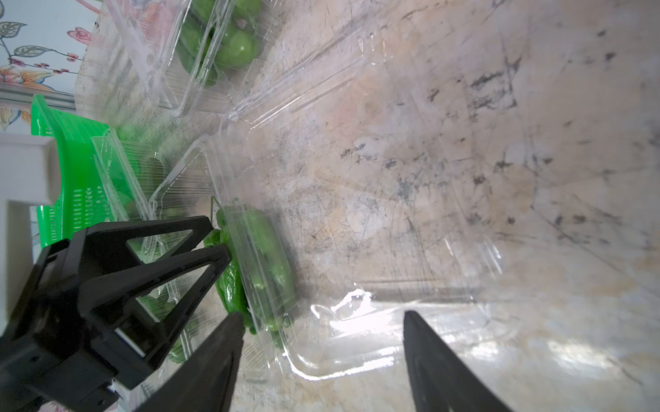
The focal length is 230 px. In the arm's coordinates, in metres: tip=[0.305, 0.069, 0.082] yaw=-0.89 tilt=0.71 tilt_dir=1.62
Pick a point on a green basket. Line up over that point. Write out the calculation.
Green basket: pixel (81, 208)
Where the gripper would land: (387, 271)
Gap right in the picture ≈ -0.411 m
Gap up in the picture ≈ 0.017 m
Picture right, in the arm's axes = (cos(yaw), sin(yaw)) = (cos(-0.89), sin(-0.89)) = (0.629, -0.777)
Picture up, in the arm's axes = (-sin(yaw), cos(yaw)) = (0.777, 0.629)
Move = gap right * picture right + gap up * picture up = -0.411 * (0.629, -0.777) + 0.017 * (0.777, 0.629) = (-0.245, 0.330) m
New position = tip + move = (0.305, 0.069) + (-0.245, 0.330) = (0.060, 0.399) m
Distance to move = sqrt((-0.245)^2 + 0.330^2) = 0.411 m
Lined up to begin with (within 0.02 m)? 0.411 >= 0.02, so no
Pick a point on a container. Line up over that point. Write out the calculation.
Container: pixel (198, 45)
Where the gripper would land: (387, 271)
Gap right in the picture ≈ -0.153 m
Gap up in the picture ≈ 0.164 m
Picture right, in the arm's axes = (cos(yaw), sin(yaw)) = (cos(-0.89), sin(-0.89)) = (0.629, -0.777)
Picture up, in the arm's axes = (-sin(yaw), cos(yaw)) = (0.777, 0.629)
Move = gap right * picture right + gap up * picture up = -0.153 * (0.629, -0.777) + 0.164 * (0.777, 0.629) = (0.031, 0.222) m
New position = tip + move = (0.305, 0.069) + (0.031, 0.222) = (0.336, 0.291) m
Distance to move = sqrt(0.031^2 + 0.222^2) = 0.224 m
Lined up to begin with (within 0.02 m)? 0.224 >= 0.02, so no
